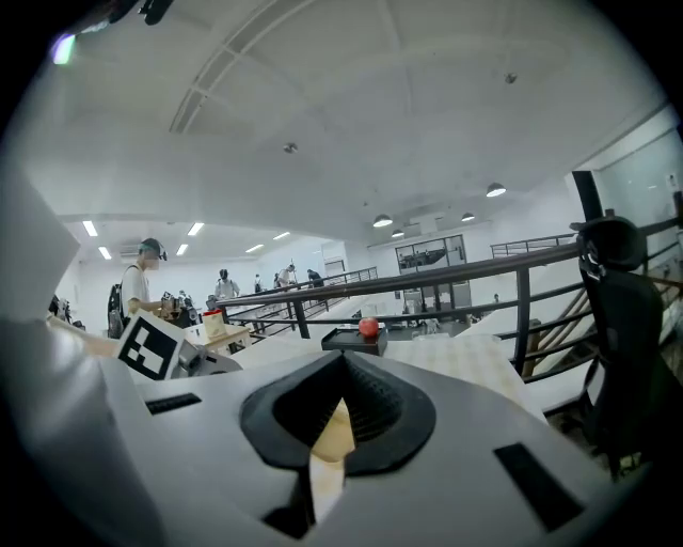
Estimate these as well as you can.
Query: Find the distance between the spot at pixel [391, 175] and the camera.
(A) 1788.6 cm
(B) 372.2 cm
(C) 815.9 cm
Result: B
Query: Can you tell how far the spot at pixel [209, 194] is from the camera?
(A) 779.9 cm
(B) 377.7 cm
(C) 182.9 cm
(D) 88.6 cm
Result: C
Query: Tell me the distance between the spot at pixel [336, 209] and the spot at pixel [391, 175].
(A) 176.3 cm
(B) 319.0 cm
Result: A
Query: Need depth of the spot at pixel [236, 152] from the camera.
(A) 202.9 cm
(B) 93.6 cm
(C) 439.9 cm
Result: A
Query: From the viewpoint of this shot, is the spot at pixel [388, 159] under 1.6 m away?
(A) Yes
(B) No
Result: B
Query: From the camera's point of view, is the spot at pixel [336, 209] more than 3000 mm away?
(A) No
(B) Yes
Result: B
